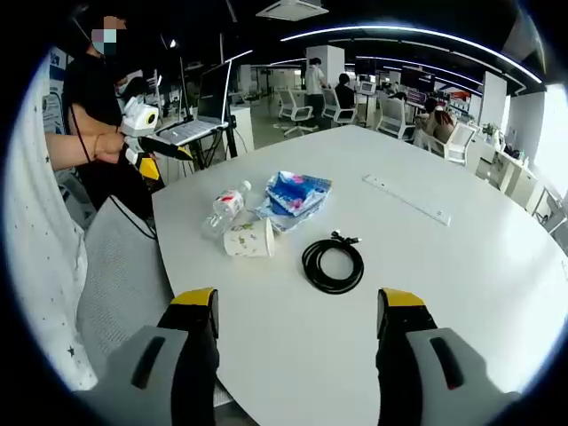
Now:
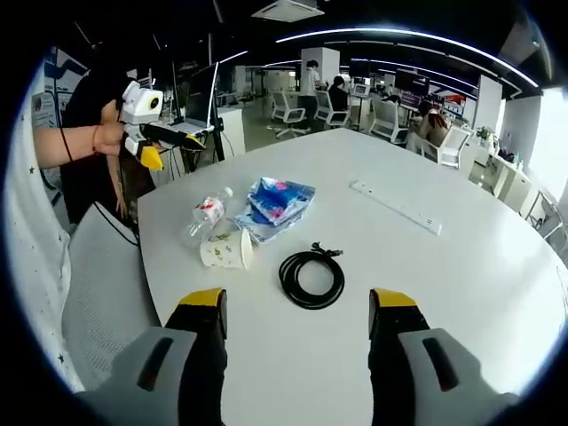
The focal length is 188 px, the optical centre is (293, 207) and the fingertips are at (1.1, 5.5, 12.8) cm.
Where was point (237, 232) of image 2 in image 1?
[259, 222]
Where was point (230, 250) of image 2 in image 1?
[254, 238]
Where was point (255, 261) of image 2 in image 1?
[277, 249]
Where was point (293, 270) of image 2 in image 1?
[315, 257]
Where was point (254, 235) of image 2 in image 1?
[275, 225]
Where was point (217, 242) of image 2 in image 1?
[241, 231]
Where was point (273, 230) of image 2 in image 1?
[293, 220]
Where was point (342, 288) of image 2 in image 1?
[362, 273]
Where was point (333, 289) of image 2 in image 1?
[353, 275]
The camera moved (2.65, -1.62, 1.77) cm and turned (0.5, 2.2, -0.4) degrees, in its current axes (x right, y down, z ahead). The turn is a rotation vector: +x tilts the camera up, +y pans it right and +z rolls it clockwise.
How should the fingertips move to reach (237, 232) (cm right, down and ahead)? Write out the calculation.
Same point in image 1: (259, 222)
Lens distortion: too large to triangulate
Depth ~ 30.8 cm
Right of the camera ~ -9.6 cm
Down from the camera ~ 4.4 cm
Offset = (right, down, depth) - fingertips = (-9.6, 4.4, 30.8) - (1.1, 5.5, 12.8) = (-10.7, -1.1, 18.0) cm
Between the fingers? no
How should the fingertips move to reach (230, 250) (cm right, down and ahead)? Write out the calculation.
Same point in image 1: (254, 238)
Lens distortion: too large to triangulate
Depth ~ 28.6 cm
Right of the camera ~ -10.2 cm
Down from the camera ~ 7.1 cm
Offset = (right, down, depth) - fingertips = (-10.2, 7.1, 28.6) - (1.1, 5.5, 12.8) = (-11.3, 1.6, 15.8) cm
Between the fingers? no
